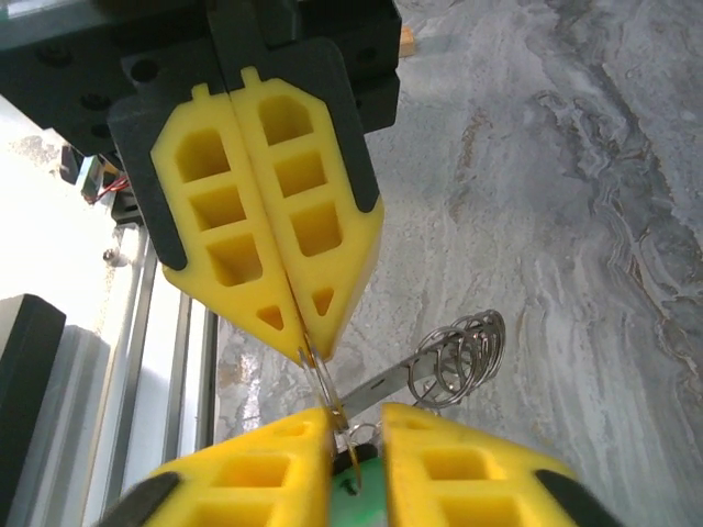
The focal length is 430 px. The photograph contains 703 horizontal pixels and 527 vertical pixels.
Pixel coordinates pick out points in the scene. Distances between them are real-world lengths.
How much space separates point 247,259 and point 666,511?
8.58 inches

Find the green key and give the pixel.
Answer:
(359, 505)

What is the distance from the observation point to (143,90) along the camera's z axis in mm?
95

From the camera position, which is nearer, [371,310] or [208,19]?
[208,19]

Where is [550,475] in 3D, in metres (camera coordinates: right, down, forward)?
(0.029, 0.031, 0.062)

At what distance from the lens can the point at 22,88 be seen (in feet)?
0.326

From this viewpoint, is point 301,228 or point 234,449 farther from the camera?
point 301,228

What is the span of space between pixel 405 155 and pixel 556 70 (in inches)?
6.51

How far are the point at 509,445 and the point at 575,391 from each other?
18.0 centimetres

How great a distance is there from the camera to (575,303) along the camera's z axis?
250mm

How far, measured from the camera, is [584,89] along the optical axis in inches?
13.99

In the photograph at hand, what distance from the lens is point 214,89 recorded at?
0.313 ft

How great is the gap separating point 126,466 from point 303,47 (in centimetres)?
23.7

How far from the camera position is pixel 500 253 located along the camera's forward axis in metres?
0.276

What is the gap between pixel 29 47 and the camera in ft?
0.303

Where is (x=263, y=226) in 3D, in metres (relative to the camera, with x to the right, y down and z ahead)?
(-0.020, -0.008, 0.094)

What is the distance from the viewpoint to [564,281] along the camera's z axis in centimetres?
26.0
